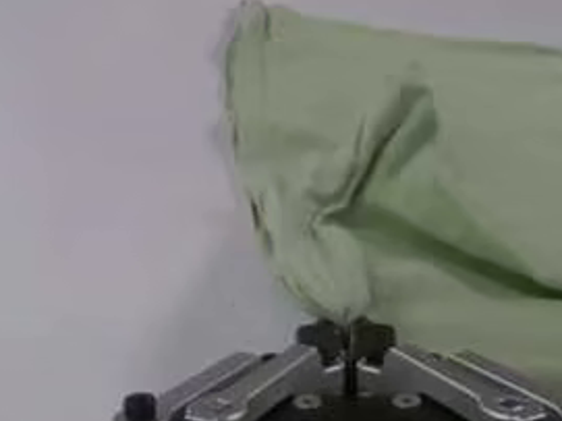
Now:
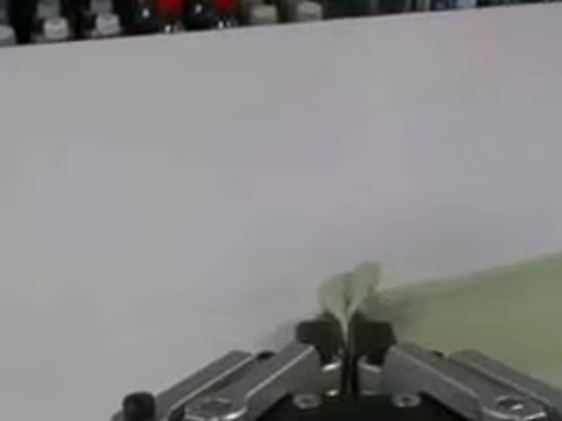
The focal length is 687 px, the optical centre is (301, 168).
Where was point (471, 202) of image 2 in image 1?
[403, 28]
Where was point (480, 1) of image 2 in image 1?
out of view
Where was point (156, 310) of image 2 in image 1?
[215, 19]
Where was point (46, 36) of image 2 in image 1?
out of view
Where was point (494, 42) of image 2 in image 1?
out of view
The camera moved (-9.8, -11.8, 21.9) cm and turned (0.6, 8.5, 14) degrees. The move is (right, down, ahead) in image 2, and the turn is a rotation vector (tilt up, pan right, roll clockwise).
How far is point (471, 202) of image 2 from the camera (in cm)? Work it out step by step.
Same point in image 1: (403, 28)
Lens distortion: small
Corrected for the turn = (403, 28) rotated by (-0.6, -8.5, -14) degrees = (266, 28)
Disparity in x = 266 - 471 = -205 px
Pixels from centre = 266 - 301 = -35 px
Depth = (focal length · move right - pixels from centre · move ahead) / disparity = (687 · (-9.8) - (-35) · 21.9) / (-205) = (-6732.6 - (-766.5)) / (-205) = -5966.1 / (-205) = 29.1 cm
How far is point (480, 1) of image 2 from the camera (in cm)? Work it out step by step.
Same point in image 1: out of view, so can't triangulate
Depth ≈ 114.3 cm
